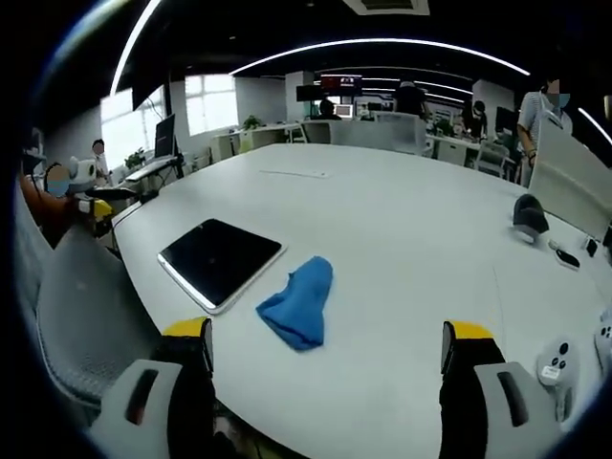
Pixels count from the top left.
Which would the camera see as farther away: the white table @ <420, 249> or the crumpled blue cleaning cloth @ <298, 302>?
the white table

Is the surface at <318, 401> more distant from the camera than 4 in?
yes

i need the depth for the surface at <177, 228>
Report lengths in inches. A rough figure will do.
16 in

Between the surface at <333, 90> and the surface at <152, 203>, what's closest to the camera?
the surface at <152, 203>

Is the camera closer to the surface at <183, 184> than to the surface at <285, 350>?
no

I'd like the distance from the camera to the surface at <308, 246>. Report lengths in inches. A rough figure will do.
13 in

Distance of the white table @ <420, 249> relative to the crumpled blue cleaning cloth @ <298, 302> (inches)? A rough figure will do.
9 in

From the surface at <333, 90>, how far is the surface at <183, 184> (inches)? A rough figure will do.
106 in

